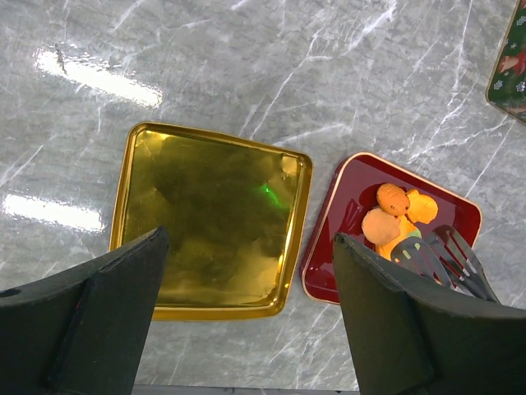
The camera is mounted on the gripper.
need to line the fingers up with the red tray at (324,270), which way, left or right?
right
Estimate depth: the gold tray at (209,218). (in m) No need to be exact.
0.31 m
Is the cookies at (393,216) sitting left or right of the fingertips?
right
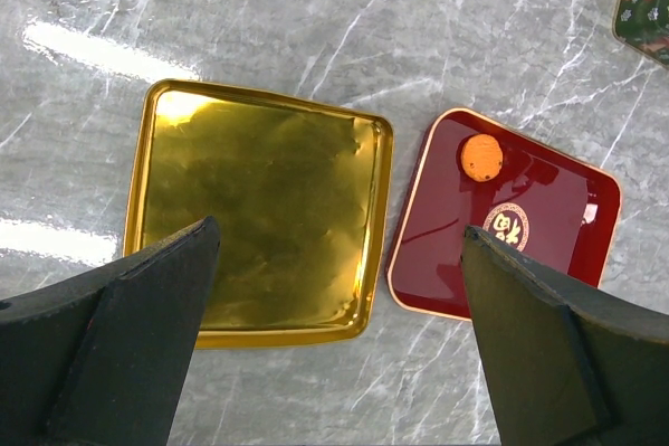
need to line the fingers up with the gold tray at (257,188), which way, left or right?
left
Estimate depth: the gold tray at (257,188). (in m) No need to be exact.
0.31 m
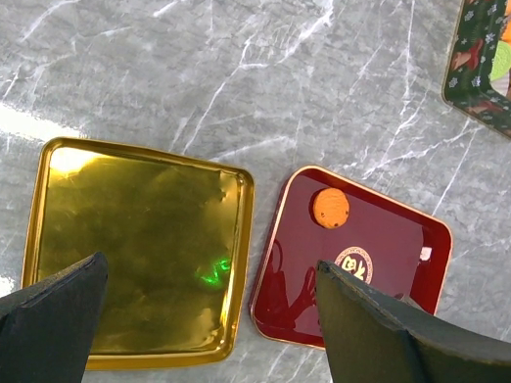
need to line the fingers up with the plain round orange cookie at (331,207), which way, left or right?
right
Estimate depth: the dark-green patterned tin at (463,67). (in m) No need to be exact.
0.43 m
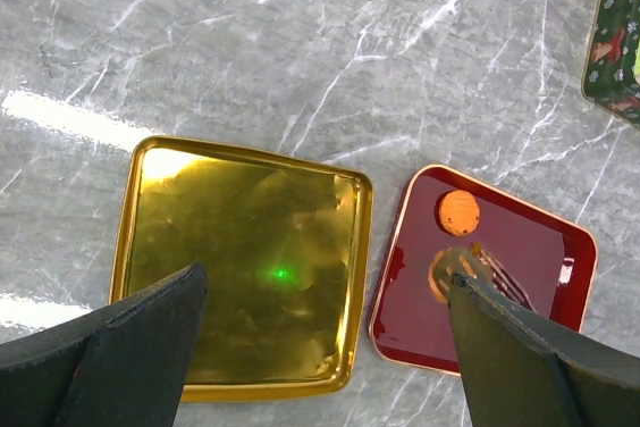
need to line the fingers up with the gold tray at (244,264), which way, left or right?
left
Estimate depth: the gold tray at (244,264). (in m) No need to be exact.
0.33 m
